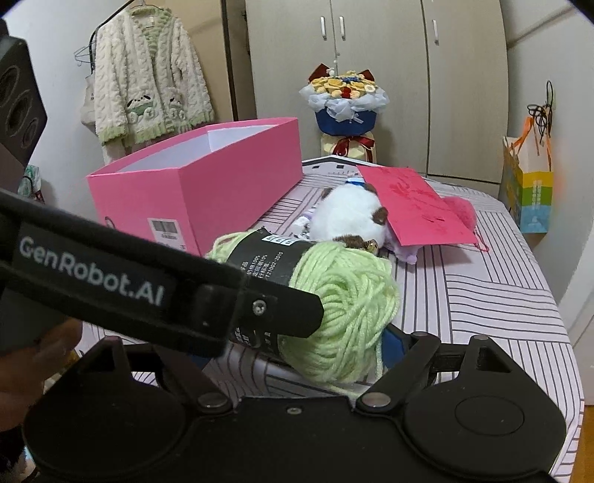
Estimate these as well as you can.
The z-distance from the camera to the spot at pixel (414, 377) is 6 centimetres.
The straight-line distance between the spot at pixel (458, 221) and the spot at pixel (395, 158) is 86 centimetres.
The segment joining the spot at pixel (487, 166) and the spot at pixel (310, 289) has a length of 116 centimetres.
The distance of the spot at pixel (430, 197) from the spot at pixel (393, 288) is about 22 centimetres.
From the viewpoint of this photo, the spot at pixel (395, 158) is 100 centimetres away.
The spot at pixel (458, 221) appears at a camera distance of 25 centimetres.
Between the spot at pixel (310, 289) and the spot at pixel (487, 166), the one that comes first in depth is the spot at pixel (310, 289).
